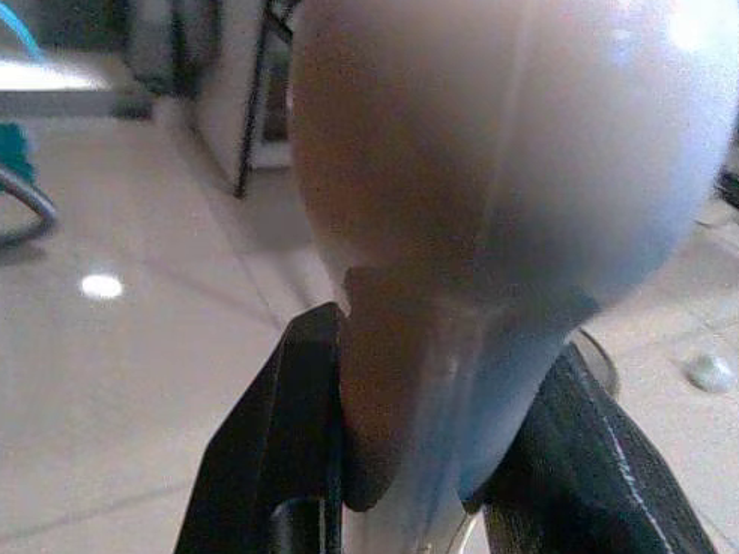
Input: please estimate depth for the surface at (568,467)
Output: around 62 mm
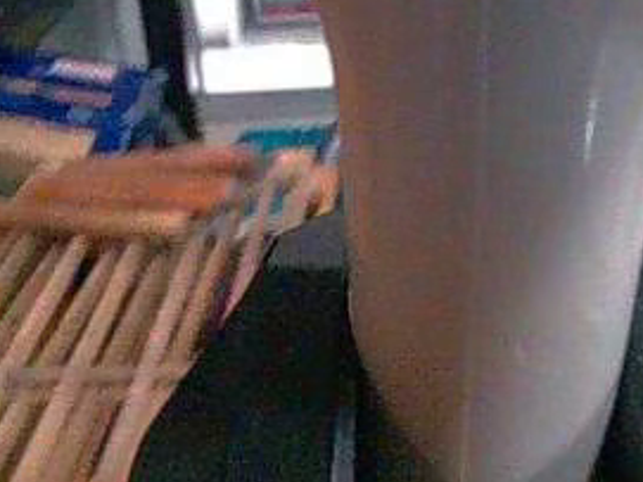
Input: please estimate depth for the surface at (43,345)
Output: around 669 mm
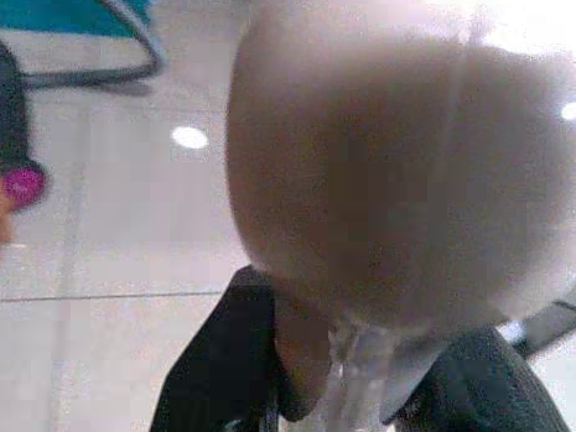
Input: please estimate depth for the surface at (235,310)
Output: around 77 mm
